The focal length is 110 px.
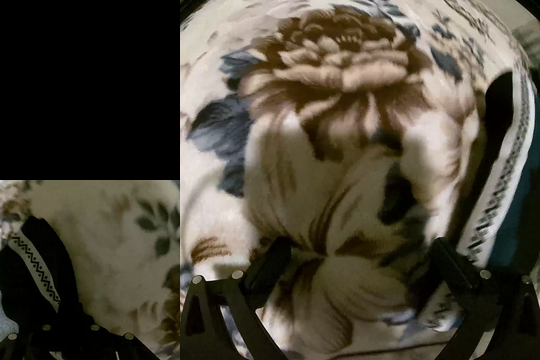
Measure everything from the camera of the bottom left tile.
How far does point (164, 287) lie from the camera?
0.126 metres

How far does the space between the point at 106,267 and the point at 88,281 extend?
0.102ft

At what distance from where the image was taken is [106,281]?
145 millimetres

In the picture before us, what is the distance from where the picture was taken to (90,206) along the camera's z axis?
0.133m

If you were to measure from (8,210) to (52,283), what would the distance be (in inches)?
7.46

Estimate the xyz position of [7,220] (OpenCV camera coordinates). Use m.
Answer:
(-0.163, -0.108, 0.168)

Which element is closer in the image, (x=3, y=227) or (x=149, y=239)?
(x=149, y=239)

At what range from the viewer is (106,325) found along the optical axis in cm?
15.4

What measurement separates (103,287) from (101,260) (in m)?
0.036

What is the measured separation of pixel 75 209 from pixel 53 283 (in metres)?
0.106

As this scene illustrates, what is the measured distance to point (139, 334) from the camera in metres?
0.143

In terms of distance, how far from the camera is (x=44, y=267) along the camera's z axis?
132 millimetres

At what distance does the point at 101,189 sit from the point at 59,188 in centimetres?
6.5

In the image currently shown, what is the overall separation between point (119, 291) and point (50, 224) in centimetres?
13.6

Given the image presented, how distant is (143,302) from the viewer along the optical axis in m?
0.136

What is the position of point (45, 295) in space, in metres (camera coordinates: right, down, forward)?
(-0.057, 0.033, 0.132)

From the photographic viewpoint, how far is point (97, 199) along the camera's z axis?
129 mm

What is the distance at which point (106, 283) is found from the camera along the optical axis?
0.476 ft

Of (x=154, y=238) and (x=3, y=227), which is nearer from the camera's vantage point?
(x=154, y=238)

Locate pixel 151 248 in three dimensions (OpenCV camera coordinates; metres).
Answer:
(0.079, -0.027, 0.124)
